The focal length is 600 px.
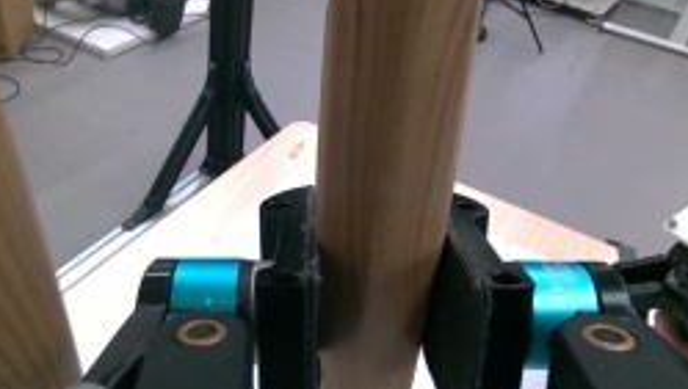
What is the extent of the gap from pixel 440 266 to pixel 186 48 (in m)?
2.449

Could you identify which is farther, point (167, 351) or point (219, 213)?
point (219, 213)

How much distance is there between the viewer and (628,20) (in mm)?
3520

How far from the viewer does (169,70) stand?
7.223ft

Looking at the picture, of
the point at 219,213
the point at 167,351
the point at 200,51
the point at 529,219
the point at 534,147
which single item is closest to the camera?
the point at 167,351

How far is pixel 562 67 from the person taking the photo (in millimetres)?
2856

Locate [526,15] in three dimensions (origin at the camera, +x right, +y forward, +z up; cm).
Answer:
(97.1, 328.2, 96.1)

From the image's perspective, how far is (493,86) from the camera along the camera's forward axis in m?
2.549

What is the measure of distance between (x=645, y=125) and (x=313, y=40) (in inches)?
55.88

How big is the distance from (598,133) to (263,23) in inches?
58.84

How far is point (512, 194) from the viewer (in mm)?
1925

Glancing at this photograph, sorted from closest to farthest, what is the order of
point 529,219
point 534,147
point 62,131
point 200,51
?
point 529,219 → point 62,131 → point 534,147 → point 200,51

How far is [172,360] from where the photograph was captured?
2.52 inches

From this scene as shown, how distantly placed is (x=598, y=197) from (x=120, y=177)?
1.497 metres

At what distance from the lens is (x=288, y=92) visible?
2238mm

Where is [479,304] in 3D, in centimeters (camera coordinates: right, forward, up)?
(1.7, 7.6, -1.4)

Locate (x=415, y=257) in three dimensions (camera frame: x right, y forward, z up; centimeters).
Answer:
(1.0, 8.7, -0.9)

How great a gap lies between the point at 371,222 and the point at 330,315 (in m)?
0.018

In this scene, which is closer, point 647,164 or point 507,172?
point 507,172

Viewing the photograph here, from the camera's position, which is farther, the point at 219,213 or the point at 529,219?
the point at 529,219

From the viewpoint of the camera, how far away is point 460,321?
82 millimetres

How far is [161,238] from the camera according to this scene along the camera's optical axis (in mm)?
603

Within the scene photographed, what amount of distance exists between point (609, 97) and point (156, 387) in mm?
2870
